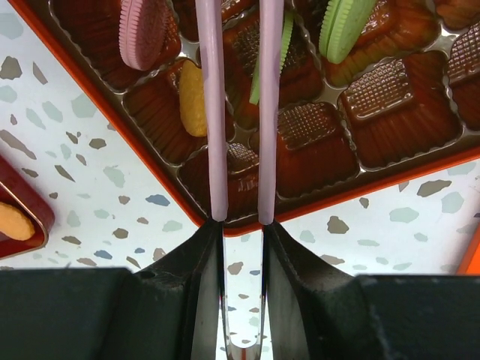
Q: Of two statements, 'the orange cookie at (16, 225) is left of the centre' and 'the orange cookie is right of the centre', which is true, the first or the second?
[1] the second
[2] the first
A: [2] the first
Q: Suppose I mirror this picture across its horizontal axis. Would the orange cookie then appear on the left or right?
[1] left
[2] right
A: [1] left
